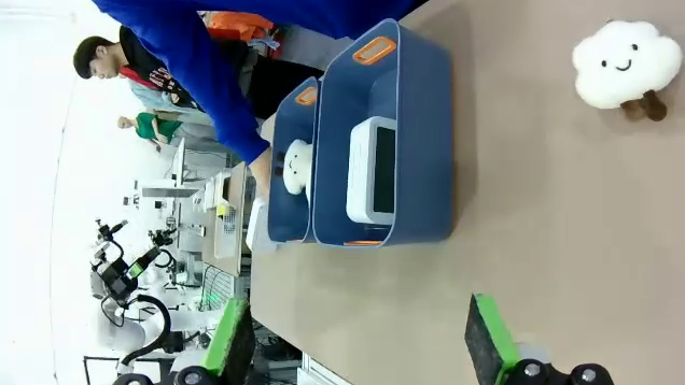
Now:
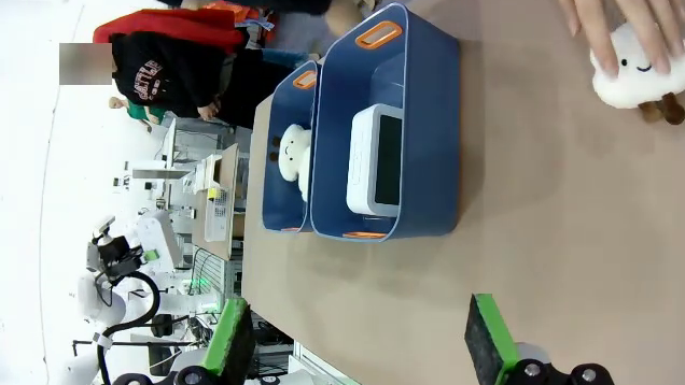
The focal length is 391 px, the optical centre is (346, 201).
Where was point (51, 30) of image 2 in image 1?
[59, 50]
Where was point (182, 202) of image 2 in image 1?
[192, 220]
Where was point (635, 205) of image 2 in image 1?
[623, 204]
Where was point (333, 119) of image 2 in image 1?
[333, 133]
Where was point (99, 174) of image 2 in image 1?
[108, 192]
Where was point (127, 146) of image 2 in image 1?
[136, 165]
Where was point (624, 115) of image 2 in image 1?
[608, 116]
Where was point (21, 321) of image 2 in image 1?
[31, 337]
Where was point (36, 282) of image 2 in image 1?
[46, 299]
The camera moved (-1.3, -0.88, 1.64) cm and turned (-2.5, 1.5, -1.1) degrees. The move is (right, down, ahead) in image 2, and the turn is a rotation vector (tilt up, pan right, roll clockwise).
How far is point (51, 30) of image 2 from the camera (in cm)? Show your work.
Same point in image 1: (59, 50)
Lens distortion: too large to triangulate
Estimated depth: about 320.3 cm
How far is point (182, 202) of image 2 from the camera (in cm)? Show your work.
Same point in image 1: (192, 220)
Lens distortion: too large to triangulate
Estimated depth: about 356.0 cm
